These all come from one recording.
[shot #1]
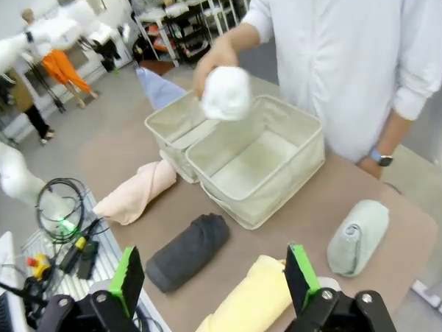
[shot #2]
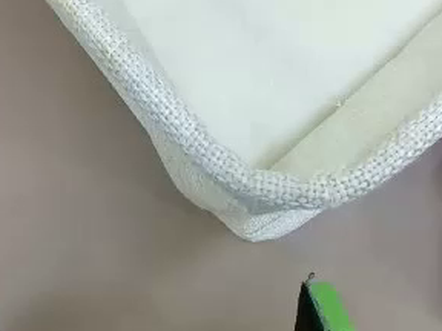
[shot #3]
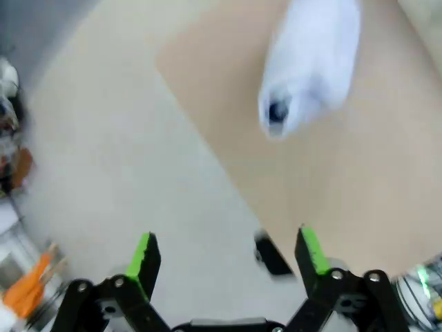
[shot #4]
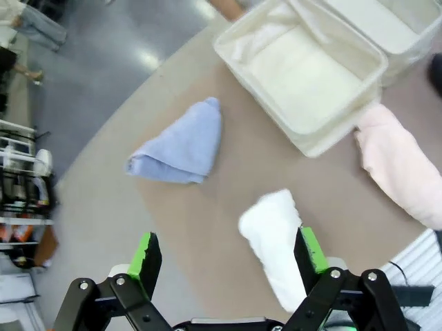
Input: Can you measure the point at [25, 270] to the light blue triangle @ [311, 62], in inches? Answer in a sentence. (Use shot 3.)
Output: The 3D distance between the point at [25, 270] and the light blue triangle @ [311, 62] comes to 140.9 in.
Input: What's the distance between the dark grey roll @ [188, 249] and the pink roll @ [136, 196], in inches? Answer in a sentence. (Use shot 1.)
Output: The segment joining the dark grey roll @ [188, 249] and the pink roll @ [136, 196] has a length of 8.9 in.
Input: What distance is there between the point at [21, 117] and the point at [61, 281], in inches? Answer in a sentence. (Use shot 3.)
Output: distance from the point at [21, 117] to the point at [61, 281] is roughly 87.7 in
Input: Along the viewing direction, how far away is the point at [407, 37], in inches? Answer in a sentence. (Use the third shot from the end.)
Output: The z-distance from the camera to the point at [407, 37] is 9.9 in.
